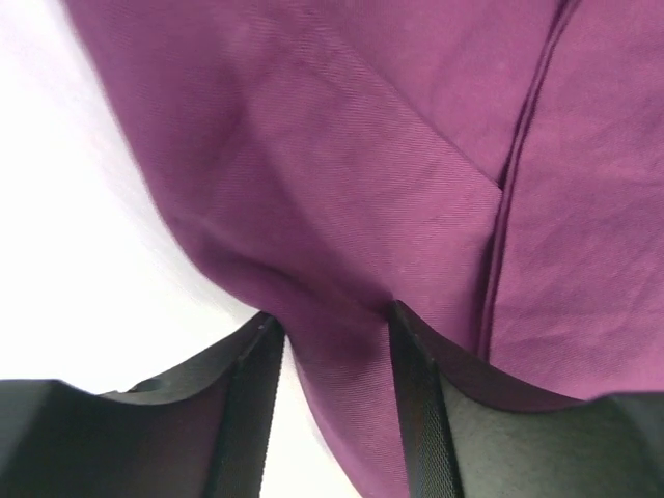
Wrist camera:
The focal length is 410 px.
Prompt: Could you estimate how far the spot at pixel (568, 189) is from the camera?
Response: 16.3 cm.

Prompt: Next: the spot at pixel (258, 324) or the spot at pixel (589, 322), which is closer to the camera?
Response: The spot at pixel (258, 324).

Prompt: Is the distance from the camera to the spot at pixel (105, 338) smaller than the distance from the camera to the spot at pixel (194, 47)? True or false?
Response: False.

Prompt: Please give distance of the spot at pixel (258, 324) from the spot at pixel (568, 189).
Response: 13.3 cm.

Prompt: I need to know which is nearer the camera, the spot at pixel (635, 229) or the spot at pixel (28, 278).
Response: The spot at pixel (28, 278).

